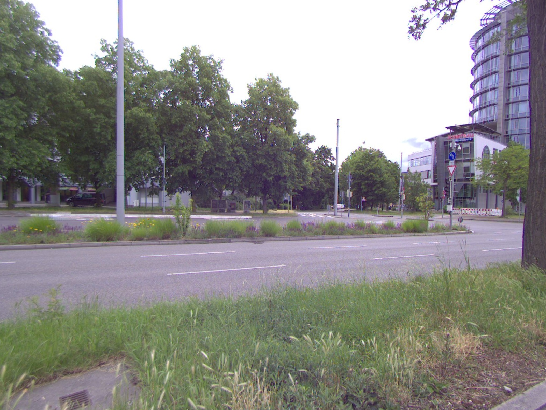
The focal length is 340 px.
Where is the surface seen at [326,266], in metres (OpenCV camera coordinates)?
(1.32, 1.47, 8.34)

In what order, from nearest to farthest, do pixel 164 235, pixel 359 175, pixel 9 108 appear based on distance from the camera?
pixel 164 235 < pixel 9 108 < pixel 359 175

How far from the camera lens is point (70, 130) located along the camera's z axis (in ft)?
89.1

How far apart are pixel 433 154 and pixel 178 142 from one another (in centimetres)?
5887

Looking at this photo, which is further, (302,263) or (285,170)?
(285,170)

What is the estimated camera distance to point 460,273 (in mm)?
5960

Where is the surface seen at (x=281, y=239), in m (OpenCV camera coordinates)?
(0.37, 1.47, 14.85)

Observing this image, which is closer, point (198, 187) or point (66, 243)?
point (66, 243)

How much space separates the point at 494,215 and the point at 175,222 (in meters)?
47.3

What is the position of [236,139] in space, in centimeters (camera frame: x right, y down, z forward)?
(-365, -622, 3327)

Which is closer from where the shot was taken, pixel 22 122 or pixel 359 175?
pixel 22 122

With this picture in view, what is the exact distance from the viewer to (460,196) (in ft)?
240

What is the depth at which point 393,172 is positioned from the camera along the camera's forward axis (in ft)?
212

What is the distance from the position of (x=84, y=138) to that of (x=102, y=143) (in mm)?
1443

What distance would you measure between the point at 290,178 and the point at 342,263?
27831 millimetres

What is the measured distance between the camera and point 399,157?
57.7m

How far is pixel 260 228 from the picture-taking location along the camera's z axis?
16.3 metres

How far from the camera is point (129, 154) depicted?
99.7 ft

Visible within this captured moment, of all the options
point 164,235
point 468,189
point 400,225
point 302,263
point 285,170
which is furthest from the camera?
point 468,189

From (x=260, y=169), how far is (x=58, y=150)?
17.8 metres

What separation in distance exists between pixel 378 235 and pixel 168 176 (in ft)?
69.9

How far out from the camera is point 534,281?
5.17 meters

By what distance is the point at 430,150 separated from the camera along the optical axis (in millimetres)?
71403
